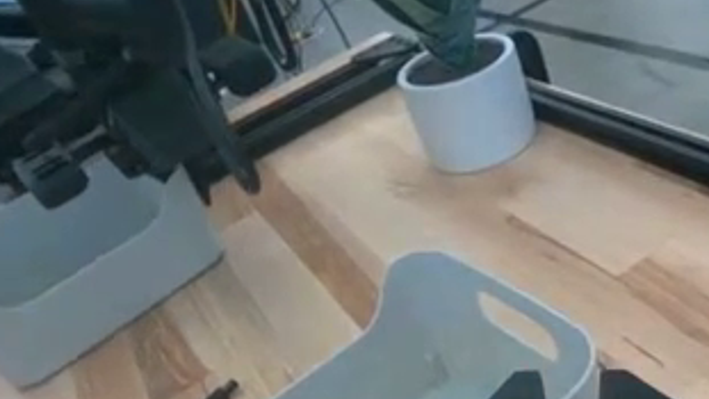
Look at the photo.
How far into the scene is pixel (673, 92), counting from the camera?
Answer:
It's about 244.7 centimeters away.
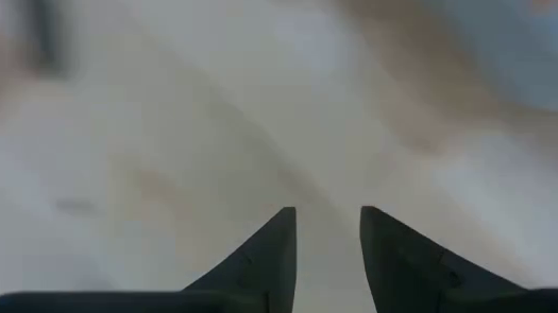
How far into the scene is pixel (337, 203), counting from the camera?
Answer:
It's about 15.3 centimeters away.
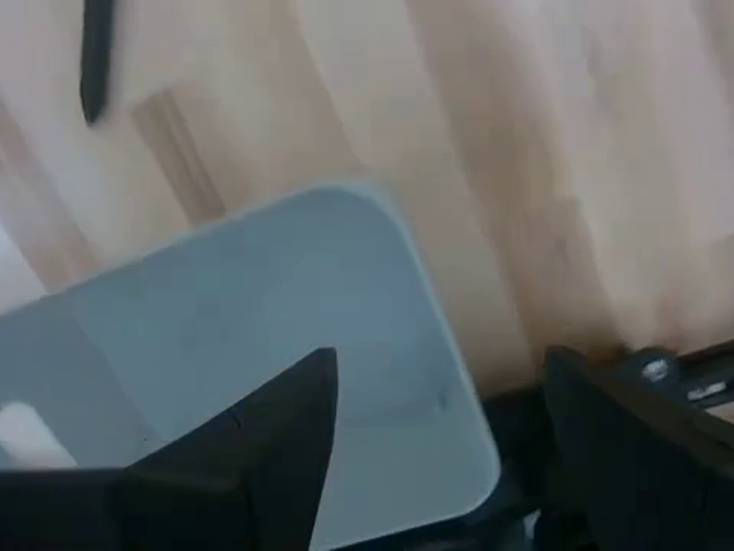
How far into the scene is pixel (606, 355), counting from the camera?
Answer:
It's about 24.9 centimeters away.
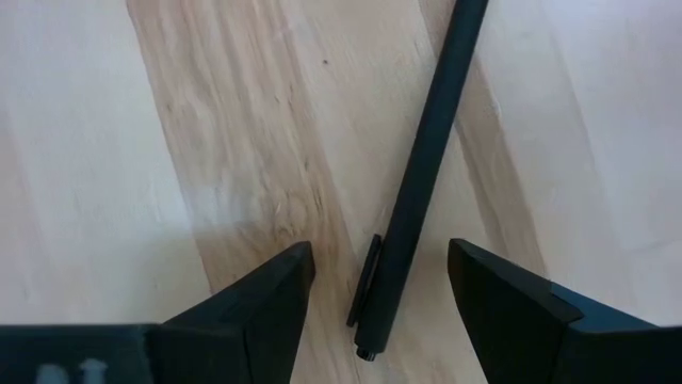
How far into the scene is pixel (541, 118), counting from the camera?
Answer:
It's about 11.7 centimeters away.
